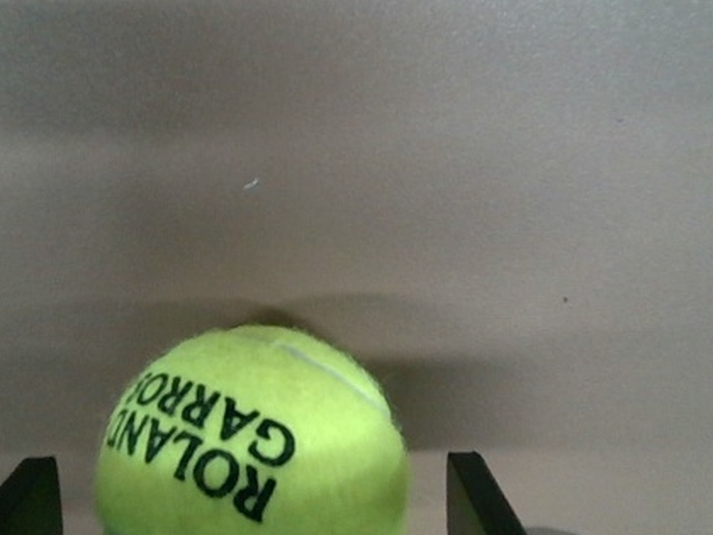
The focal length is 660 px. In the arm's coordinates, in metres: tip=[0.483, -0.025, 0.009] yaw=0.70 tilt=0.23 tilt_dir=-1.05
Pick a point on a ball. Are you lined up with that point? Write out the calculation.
Ball: pixel (253, 500)
Going straight down, the gripper lands at: (259, 427)
Offset right in the picture: about 0.004 m
Offset up in the picture: about 0.028 m (measured in the arm's xy plane; from this camera angle, the point appears below the landing spot)
Picture right, in the arm's axes = (cos(yaw), sin(yaw)) = (cos(0.70), sin(0.70)) = (0.765, 0.644)
Picture up, in the arm's axes = (-sin(yaw), cos(yaw)) = (-0.644, 0.765)
Move = offset right * picture right + offset up * picture up = 0.004 * (0.765, 0.644) + 0.028 * (-0.644, 0.765) = (-0.015, 0.024) m
New position = tip + move = (0.483, -0.025) + (-0.015, 0.024) = (0.468, -0.001) m
Length of the move = sqrt((-0.015)^2 + 0.024^2) = 0.028 m
Lined up (within 0.02 m)? 0.028 >= 0.02, so no
